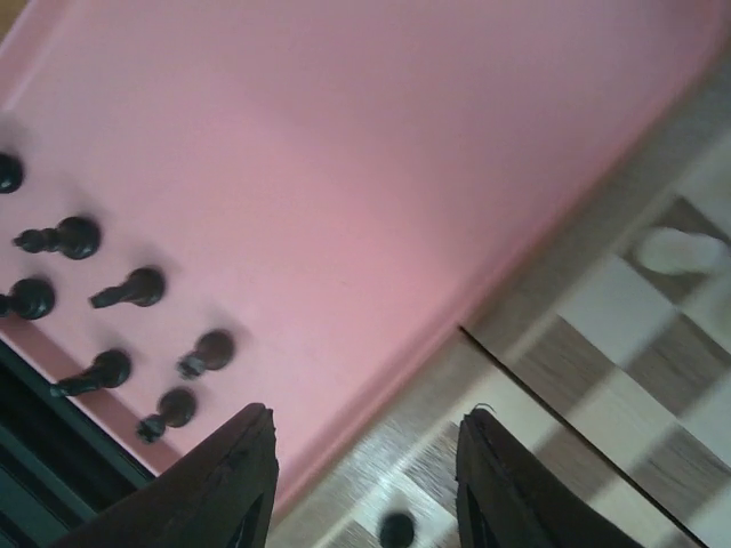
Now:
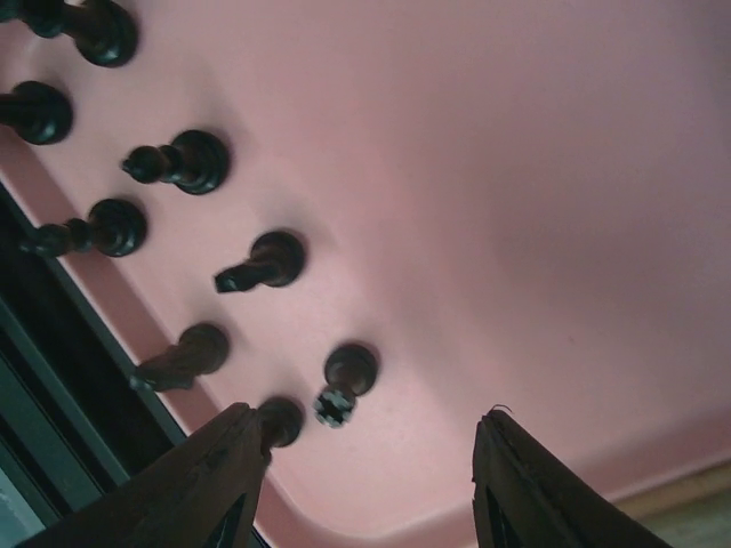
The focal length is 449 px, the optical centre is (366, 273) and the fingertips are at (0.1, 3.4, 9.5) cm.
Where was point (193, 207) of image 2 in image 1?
[83, 269]
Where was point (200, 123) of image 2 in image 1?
[74, 212]
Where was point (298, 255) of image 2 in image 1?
[158, 281]
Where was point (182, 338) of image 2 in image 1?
[92, 364]
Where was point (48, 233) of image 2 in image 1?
out of view
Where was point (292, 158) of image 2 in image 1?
[139, 218]
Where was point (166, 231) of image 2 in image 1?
[69, 292]
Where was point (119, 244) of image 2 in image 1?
[33, 309]
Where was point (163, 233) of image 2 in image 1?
[67, 294]
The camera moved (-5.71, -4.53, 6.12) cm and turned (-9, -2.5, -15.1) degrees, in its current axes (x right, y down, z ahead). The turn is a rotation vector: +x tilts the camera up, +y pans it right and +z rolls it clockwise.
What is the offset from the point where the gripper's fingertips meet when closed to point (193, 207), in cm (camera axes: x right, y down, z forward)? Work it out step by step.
Match in image 1: (83, 269)
Lens distortion: small
Without the rotation = (83, 269) rotated by (9, 2.5, 15.1) degrees = (122, 128)
Parallax in y = 128 - 207 = -79 px
Pixels from centre = 128 - 273 = -145 px
Depth = (focal length * move down - pixels from centre * move ahead) / parallax = (449 * (-4.53) - (-145) * 6.12) / (-79) = (-2033.97 - (-887.4)) / (-79) = -1146.57 / (-79) = 14.5 cm
Right of the camera = (x - centre x) * depth / focal length = (193 - 366) * 14.5 / 449 = -5.6 cm
Down from the camera = (y - centre y) * depth / focal length = (207 - 273) * 14.5 / 449 = -2.1 cm
Offset = (right, down, depth) - fingertips = (-5.6, -2.1, 14.5) - (0.1, 3.4, 9.5) = (-5.7, -5.5, 5.0) cm
Is that point where the fingertips would close? no
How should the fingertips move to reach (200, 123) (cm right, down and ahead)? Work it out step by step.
Match in image 1: (74, 212)
Lens distortion: small
Without the rotation = (74, 212) rotated by (9, 2.5, 15.1) degrees = (124, 67)
Parallax in x = 124 - 200 = -76 px
Pixels from centre = 124 - 366 = -242 px
Depth = (focal length * move right - pixels from centre * move ahead) / parallax = (449 * (-5.71) - (-242) * 6.12) / (-76) = (-2563.79 - (-1481.04)) / (-76) = -1082.75 / (-76) = 14.2 cm
Right of the camera = (x - centre x) * depth / focal length = (200 - 366) * 14.2 / 449 = -5.2 cm
Down from the camera = (y - centre y) * depth / focal length = (123 - 273) * 14.2 / 449 = -4.7 cm
Offset = (right, down, depth) - fingertips = (-5.2, -4.7, 14.2) - (0.1, 3.4, 9.5) = (-5.3, -8.1, 4.7) cm
Is that point where the fingertips would close? no
